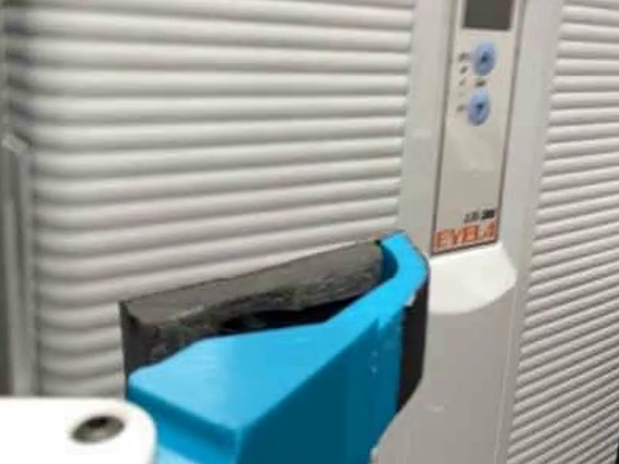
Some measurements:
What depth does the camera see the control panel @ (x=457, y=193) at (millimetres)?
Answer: Estimated at 268 millimetres.
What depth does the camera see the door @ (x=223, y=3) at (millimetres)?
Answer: Estimated at 195 millimetres.
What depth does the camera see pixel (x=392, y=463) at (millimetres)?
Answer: Estimated at 283 millimetres.
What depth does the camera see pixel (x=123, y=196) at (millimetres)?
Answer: Estimated at 196 millimetres.
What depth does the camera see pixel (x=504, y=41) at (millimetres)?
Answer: Estimated at 263 millimetres.
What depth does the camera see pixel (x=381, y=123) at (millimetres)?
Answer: Estimated at 237 millimetres.
